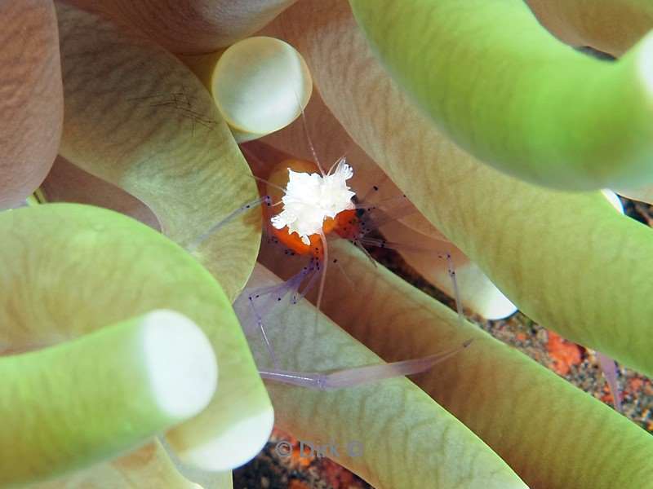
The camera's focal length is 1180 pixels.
Query: How wide must the gripper open to fit around the commensal shrimp near column 308, row 240 in m?
Result: About 0.015 metres.
